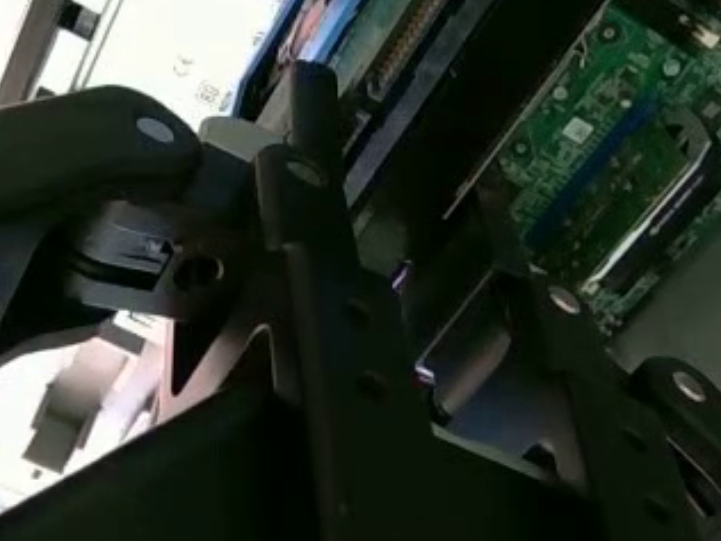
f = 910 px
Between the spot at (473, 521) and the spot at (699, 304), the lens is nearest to the spot at (473, 521).
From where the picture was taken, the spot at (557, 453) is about 3.9 in away.
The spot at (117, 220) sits 4.1 in from the camera.
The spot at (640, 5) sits 17.3 in from the camera.
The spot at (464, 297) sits 5.2 in from the camera.
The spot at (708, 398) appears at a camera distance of 4.7 in.
